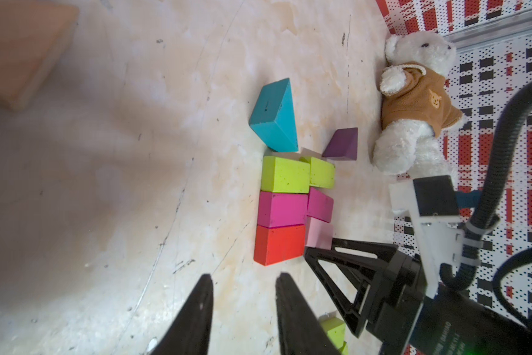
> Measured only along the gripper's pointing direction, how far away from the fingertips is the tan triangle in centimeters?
1.4 cm in the pointing direction.
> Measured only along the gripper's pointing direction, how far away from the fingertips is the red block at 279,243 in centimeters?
7.8 cm in the pointing direction.
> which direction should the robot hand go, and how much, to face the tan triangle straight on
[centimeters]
Just 7.5 cm to the left and 9.1 cm up.
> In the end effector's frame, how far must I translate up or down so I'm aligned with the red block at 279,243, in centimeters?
The TCP, moving up or down in the gripper frame to center on the red block at 279,243, needs to go 5.6 cm down.
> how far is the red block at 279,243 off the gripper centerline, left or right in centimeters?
3.2 cm to the right, roughly.
